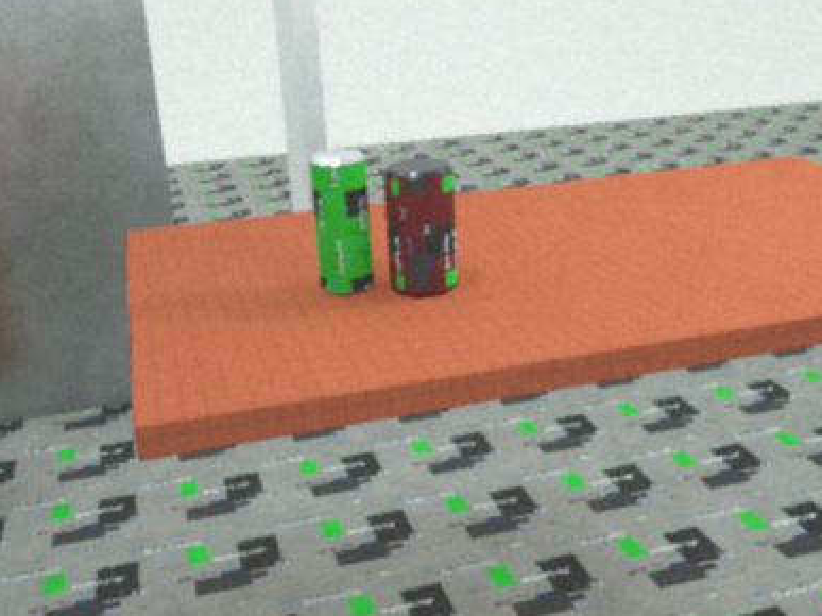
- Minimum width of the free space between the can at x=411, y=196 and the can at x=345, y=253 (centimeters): 1.7
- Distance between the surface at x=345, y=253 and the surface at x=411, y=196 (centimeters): 8.7
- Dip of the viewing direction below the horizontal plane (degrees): 20
